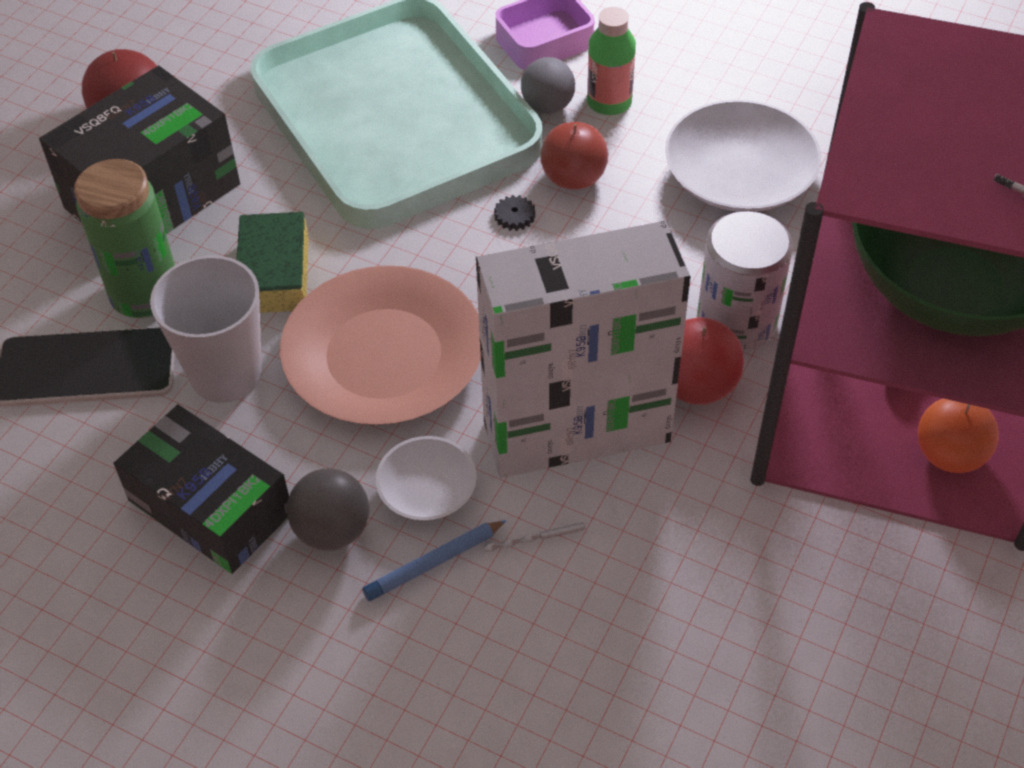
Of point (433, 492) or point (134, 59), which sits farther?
point (134, 59)

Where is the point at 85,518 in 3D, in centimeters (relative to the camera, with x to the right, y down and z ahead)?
(-35.8, 11.3, 124.6)

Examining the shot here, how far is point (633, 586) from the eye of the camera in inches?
47.21

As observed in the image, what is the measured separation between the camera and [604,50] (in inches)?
58.07

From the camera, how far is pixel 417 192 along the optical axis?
1434 millimetres

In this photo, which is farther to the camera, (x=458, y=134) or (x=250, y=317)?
(x=458, y=134)

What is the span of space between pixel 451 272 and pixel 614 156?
0.731 feet

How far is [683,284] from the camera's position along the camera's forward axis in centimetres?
111.8

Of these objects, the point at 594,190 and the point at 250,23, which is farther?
the point at 250,23

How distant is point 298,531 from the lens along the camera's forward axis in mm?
1188

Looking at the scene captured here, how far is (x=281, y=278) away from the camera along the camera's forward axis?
4.450ft

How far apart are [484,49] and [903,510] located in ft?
2.27

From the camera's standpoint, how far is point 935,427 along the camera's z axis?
1.22 m

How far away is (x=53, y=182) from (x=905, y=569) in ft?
2.95

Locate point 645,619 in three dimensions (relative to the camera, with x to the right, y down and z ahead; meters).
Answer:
(0.106, 0.187, 1.181)

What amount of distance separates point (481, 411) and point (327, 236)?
260 millimetres

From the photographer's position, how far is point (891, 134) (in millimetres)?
1042
